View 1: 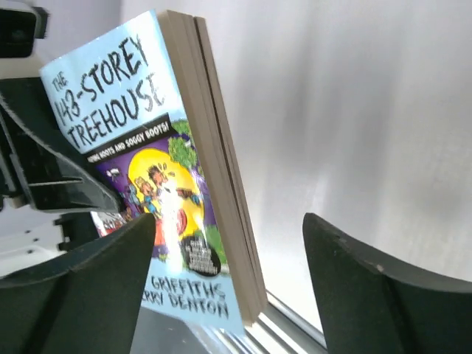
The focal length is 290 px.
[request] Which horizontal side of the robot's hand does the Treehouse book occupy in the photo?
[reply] Left.
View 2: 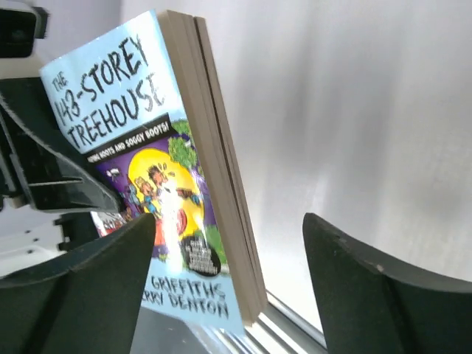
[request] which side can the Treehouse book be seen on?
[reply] Left.
